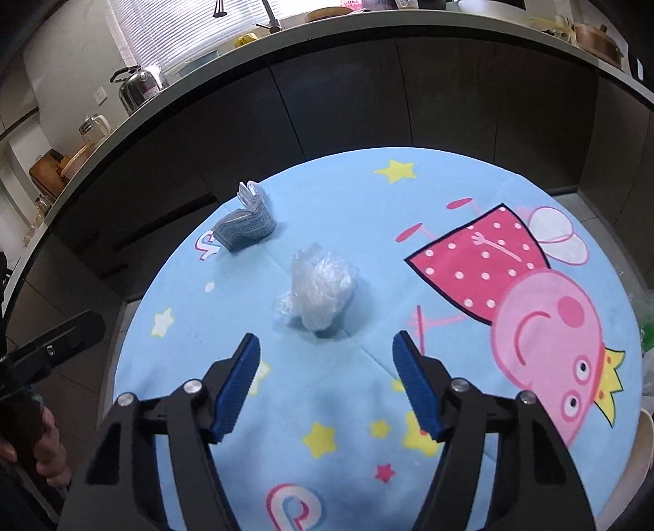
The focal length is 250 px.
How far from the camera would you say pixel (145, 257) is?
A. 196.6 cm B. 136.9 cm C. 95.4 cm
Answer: C
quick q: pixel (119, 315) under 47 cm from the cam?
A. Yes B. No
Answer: B
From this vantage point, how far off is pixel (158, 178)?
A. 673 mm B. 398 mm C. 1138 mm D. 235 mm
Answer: A
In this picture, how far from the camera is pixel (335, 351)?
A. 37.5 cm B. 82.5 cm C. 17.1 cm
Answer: C
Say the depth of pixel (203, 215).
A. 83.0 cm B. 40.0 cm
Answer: A
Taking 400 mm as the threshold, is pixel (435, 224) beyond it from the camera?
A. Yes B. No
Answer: B
